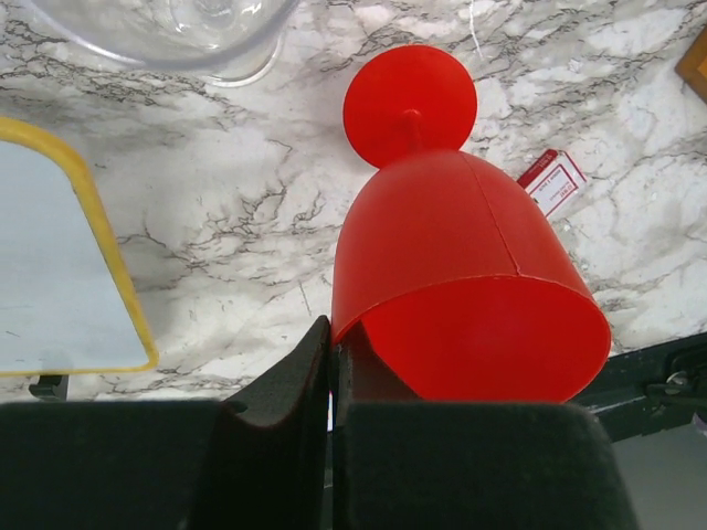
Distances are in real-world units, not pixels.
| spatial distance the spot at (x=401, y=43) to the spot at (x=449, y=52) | 0.033 m |
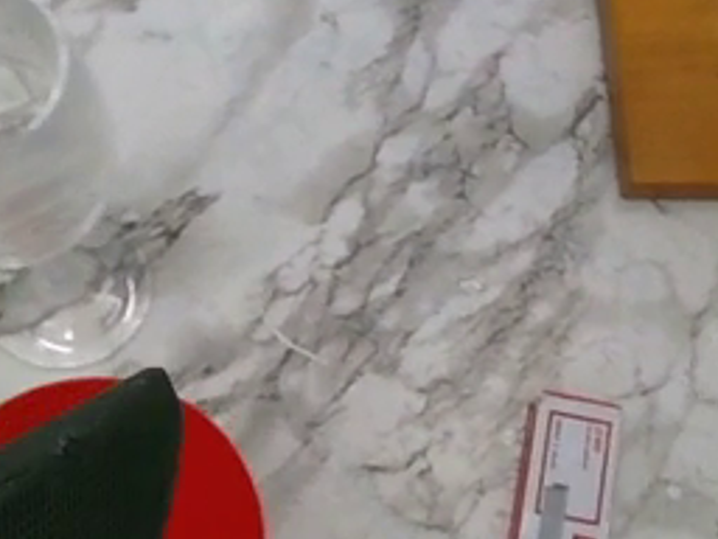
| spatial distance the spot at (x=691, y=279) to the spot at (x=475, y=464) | 0.133 m |
